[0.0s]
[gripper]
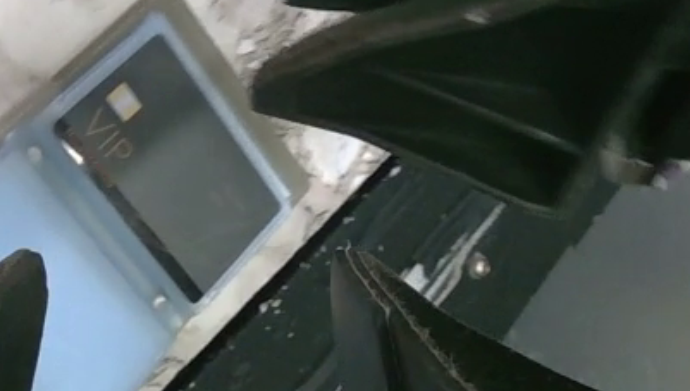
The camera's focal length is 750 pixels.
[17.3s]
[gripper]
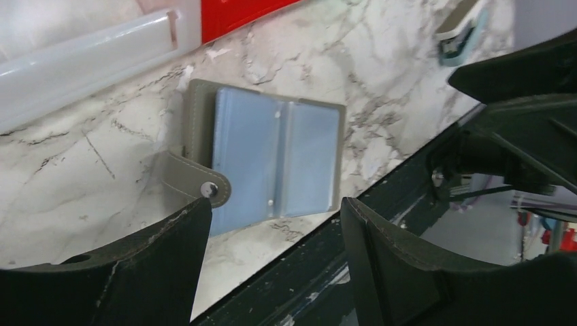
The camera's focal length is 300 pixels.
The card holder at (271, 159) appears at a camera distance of 233 millimetres.
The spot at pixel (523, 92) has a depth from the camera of 209 millimetres.
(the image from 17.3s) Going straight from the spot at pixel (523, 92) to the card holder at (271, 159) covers 190 millimetres.
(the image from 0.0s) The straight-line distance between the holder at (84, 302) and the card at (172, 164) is 58 millimetres.
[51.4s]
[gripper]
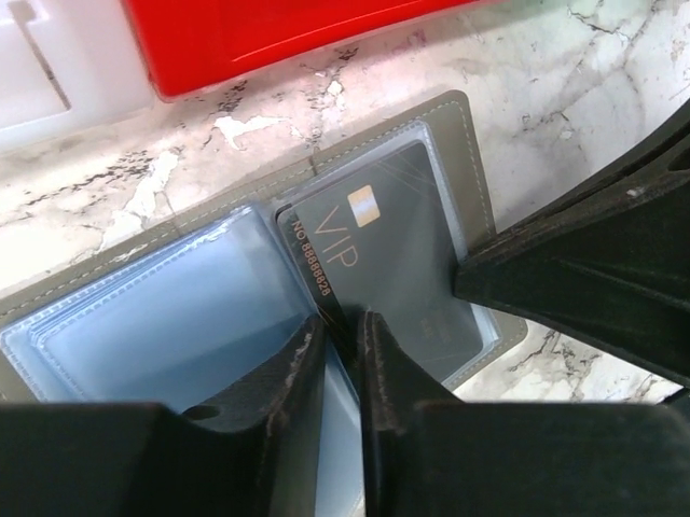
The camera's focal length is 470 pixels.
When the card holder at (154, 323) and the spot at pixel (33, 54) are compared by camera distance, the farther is the card holder at (154, 323).
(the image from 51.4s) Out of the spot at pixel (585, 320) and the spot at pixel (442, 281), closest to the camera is the spot at pixel (585, 320).
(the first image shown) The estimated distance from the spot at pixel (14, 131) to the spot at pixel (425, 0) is 140 millimetres.
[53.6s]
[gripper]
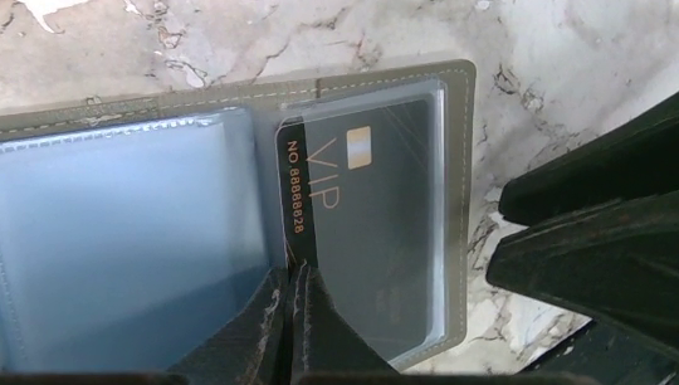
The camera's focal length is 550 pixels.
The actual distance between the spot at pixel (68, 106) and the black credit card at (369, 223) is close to 88 millimetres.
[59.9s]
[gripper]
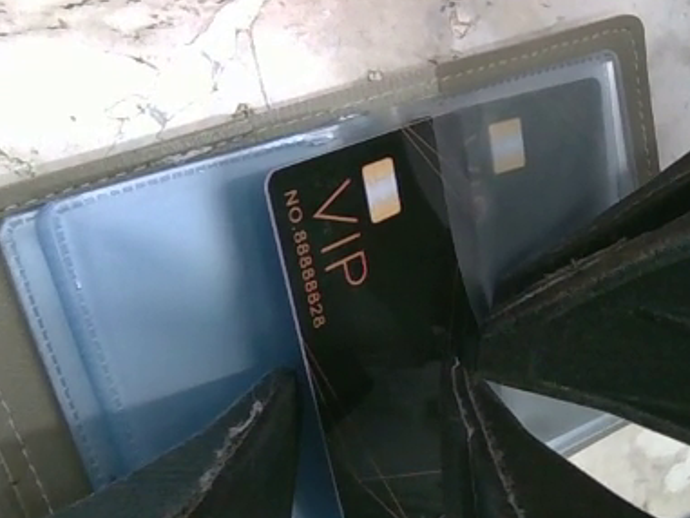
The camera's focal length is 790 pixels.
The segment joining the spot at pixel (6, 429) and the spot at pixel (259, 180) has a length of 62 millimetres.
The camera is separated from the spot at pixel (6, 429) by 136 millimetres.
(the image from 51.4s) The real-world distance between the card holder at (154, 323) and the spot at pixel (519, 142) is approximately 143 millimetres.
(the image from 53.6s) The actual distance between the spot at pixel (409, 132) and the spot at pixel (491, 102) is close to 41 millimetres.
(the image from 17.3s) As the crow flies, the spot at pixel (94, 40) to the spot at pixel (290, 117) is 144 millimetres.
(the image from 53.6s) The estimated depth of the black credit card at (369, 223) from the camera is 166 millimetres.
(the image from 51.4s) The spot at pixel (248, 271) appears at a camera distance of 142 millimetres.
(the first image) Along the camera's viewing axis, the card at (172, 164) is 262 millimetres out.
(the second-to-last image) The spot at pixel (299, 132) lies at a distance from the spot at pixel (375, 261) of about 51 millimetres.
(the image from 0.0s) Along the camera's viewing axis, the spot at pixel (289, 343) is 322 millimetres out.
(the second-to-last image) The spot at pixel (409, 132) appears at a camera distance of 172 millimetres.
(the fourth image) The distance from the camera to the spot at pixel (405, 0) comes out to 168 millimetres.
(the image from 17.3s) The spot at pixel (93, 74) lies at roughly 131 millimetres from the camera.
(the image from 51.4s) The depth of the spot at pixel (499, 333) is 186 millimetres.
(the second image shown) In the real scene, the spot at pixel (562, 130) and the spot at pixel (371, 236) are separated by 143 millimetres, point to point.
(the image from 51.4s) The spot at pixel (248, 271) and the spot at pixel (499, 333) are 105 millimetres apart.
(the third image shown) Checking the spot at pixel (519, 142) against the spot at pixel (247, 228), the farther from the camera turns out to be the spot at pixel (519, 142).
